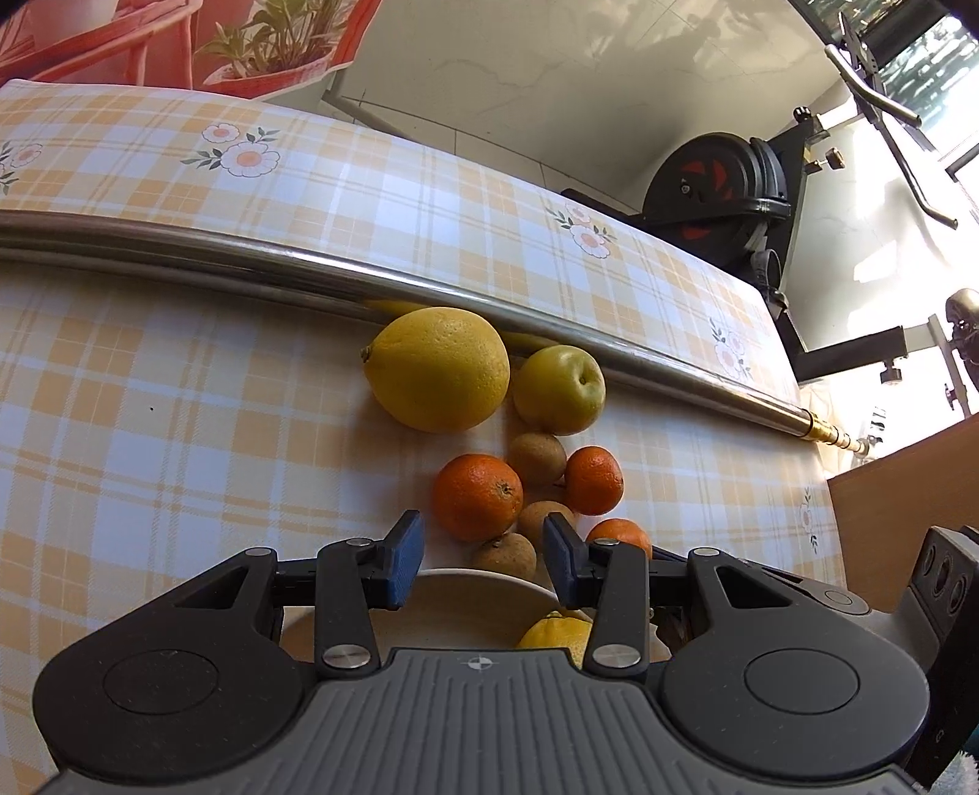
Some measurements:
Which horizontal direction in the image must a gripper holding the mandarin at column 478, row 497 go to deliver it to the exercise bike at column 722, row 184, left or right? right
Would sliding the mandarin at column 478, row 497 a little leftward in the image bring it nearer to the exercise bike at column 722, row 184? no
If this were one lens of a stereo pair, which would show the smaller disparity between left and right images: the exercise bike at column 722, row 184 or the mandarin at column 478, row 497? the exercise bike
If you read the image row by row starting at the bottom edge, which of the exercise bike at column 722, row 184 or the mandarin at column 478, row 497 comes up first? the mandarin
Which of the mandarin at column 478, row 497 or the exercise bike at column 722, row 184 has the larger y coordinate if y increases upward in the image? the exercise bike
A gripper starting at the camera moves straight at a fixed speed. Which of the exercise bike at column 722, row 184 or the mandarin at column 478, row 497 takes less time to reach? the mandarin
